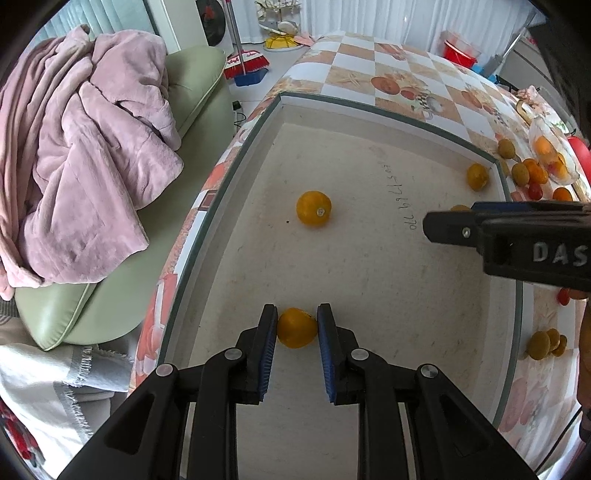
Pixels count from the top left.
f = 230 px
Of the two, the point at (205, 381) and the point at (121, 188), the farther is the point at (121, 188).
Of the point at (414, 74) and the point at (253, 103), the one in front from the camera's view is the point at (414, 74).
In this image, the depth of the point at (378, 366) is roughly 69 mm.
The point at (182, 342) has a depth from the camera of 112 mm.
